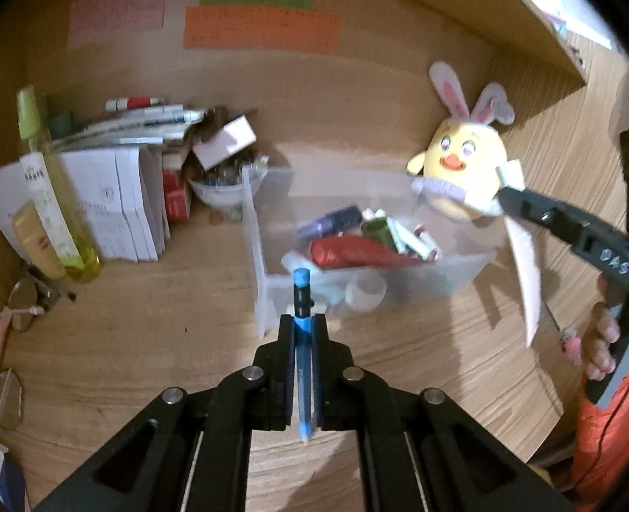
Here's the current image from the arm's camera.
Depth comparison of the spot at (444, 76) and the spot at (420, 100): the farther is the spot at (420, 100).
In the depth comparison of the spot at (461, 226) and the spot at (339, 327), the closer one is the spot at (339, 327).
The estimated depth of the spot at (460, 236) from the camera is 30 centimeters.
From the lens, the spot at (214, 302) is about 23 centimeters away.
The spot at (165, 63) has a depth from the camera of 23 centimeters.
The spot at (444, 76) and the spot at (165, 63) are 42 centimeters apart.
The spot at (460, 236) lies at a distance from the spot at (420, 100) of about 26 centimeters.
